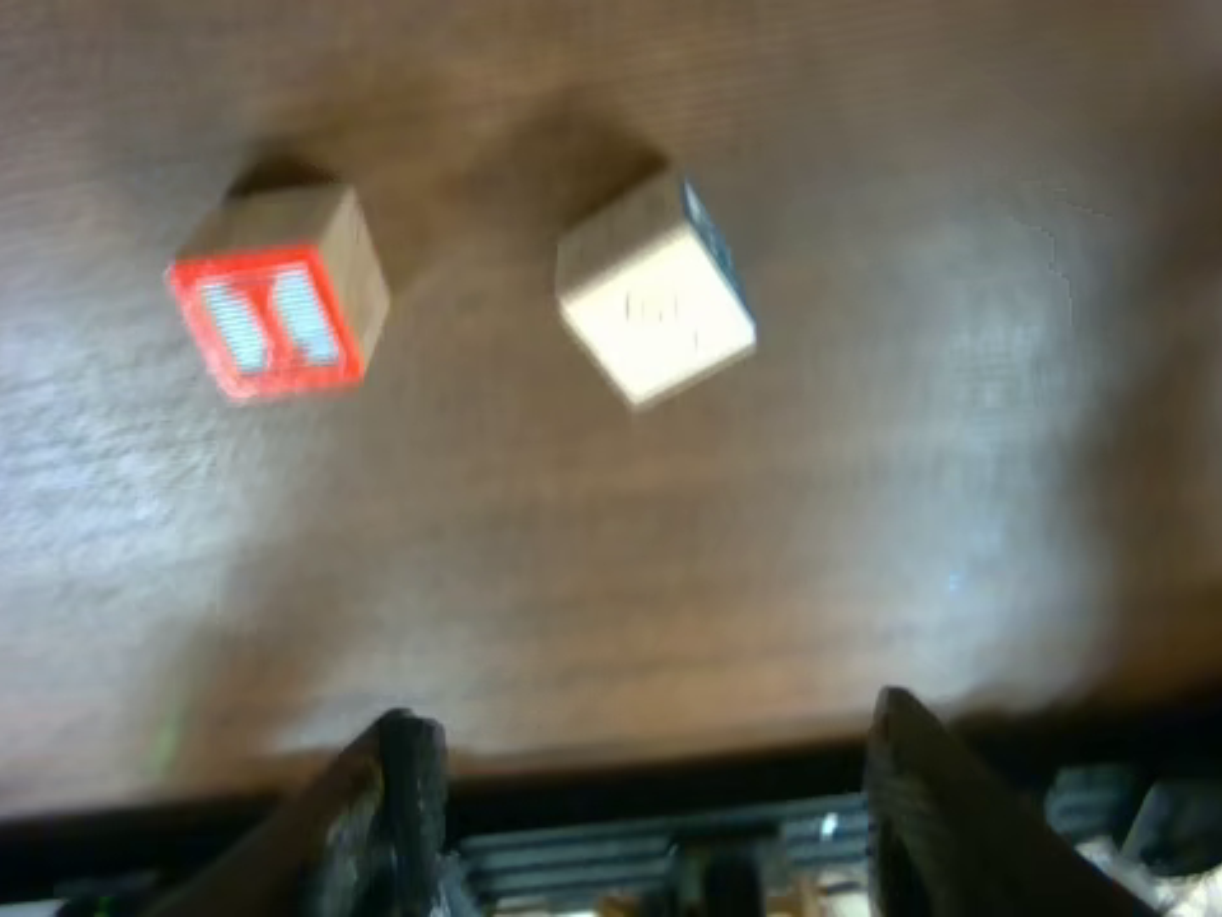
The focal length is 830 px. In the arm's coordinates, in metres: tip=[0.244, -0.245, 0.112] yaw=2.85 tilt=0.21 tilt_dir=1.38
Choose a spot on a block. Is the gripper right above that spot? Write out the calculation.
Block: at (650, 291)
Where the gripper would land: (614, 357)
Error right in the picture: about 0.006 m
Error up in the picture: about 0.013 m
Picture right, in the arm's axes = (cos(yaw), sin(yaw)) = (cos(2.85), sin(2.85)) = (-0.958, 0.287)
Picture up, in the arm's axes = (-sin(yaw), cos(yaw)) = (-0.287, -0.958)
Move = error right * picture right + error up * picture up = 0.006 * (-0.958, 0.287) + 0.013 * (-0.287, -0.958) = (-0.009, -0.011) m
New position = tip + move = (0.244, -0.245) + (-0.009, -0.011) = (0.235, -0.256) m
Length of the move = sqrt((-0.009)^2 + (-0.011)^2) = 0.014 m
Lined up (within 0.02 m)? 0.014 < 0.02, so yes
